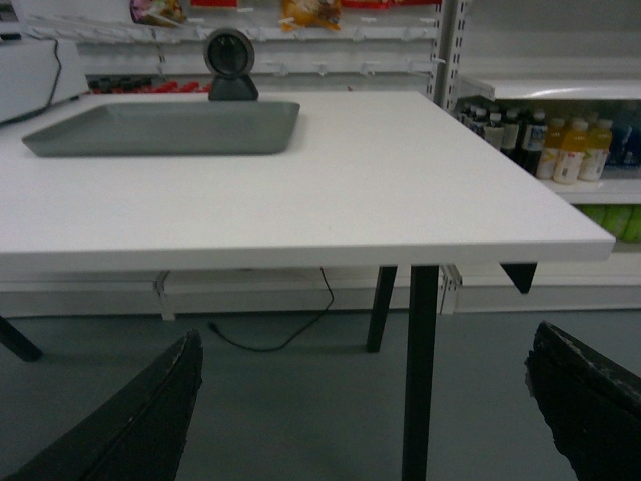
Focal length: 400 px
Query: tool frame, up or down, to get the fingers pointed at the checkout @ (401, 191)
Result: Down.
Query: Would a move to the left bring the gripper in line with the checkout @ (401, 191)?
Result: No.
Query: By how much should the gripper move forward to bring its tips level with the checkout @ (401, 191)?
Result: 34.8 centimeters.
